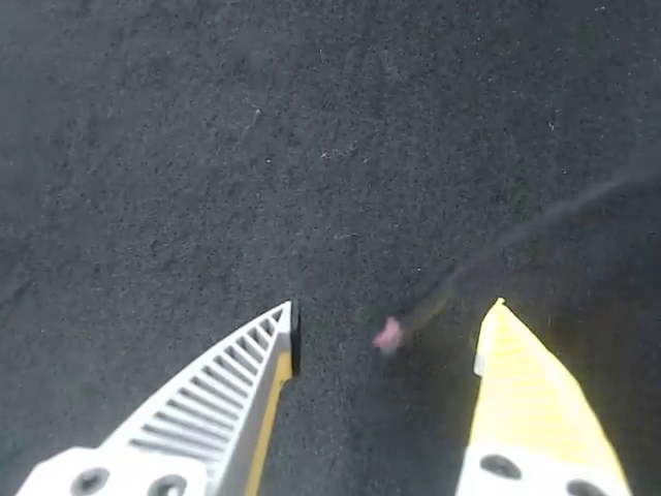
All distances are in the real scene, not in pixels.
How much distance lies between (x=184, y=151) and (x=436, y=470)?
0.512 ft

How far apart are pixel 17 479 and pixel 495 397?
6.86 inches

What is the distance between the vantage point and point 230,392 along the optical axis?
9.6 centimetres

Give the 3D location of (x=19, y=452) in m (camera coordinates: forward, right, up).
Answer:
(0.175, -0.112, -0.078)

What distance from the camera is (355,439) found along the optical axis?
0.523ft

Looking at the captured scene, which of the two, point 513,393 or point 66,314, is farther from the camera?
point 66,314

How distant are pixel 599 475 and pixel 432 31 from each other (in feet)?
0.587

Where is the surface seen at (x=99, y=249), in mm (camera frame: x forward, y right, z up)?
(194, -91, -3)

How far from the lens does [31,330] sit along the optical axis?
0.188m

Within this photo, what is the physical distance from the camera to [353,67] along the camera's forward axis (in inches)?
7.91

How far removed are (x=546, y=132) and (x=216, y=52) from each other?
0.145 metres

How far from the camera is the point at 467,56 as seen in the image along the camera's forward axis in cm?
19.4

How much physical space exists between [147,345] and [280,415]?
0.058 metres

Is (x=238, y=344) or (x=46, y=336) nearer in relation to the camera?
(x=238, y=344)

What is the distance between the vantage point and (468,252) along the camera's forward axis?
0.563 feet

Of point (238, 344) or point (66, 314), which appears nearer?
point (238, 344)

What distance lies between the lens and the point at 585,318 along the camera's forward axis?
0.523 feet

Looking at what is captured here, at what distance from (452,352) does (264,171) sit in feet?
0.332

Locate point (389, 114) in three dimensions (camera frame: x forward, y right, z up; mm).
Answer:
(192, 29, 53)

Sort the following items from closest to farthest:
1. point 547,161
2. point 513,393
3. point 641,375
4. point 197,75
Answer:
1. point 513,393
2. point 641,375
3. point 547,161
4. point 197,75

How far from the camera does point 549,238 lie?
16.9 centimetres

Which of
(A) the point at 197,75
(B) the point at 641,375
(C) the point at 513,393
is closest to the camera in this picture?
(C) the point at 513,393

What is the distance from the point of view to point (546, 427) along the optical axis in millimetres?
87
